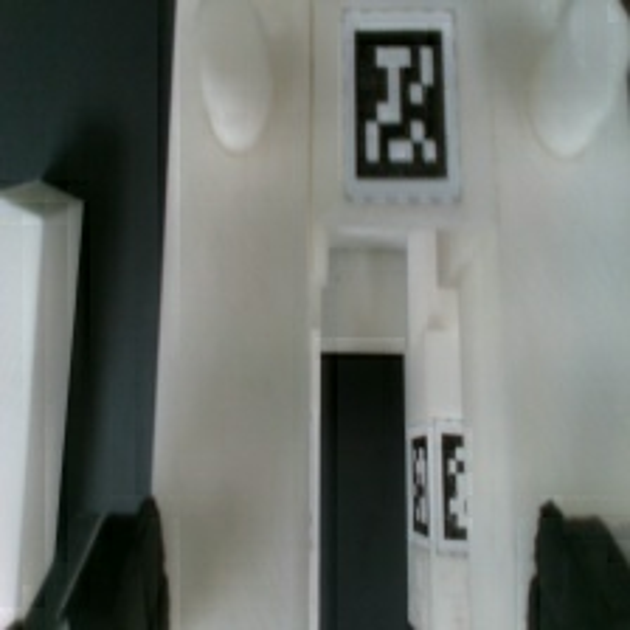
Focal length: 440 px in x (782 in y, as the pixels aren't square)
**How far away from the viewer does the surface at column 46, row 319 sit? Give it in m.**
0.179 metres

**From where this photo was taken, how far away is the surface at column 153, row 85? Give it in m.**
0.189 metres

**From the camera, how far is the surface at column 389, row 431? Give it in m.**
0.205 metres

**From the camera's point of view, is the surface at column 125, row 454 more than 0.09 metres away? Return a boolean.**
true

**How far is the surface at column 52, row 527 from where the picture was taken? Give it in m.**
0.198 metres

**Work out how far the surface at column 52, row 516 is from the camera's viewpoint. Give it in m.**
0.197 metres

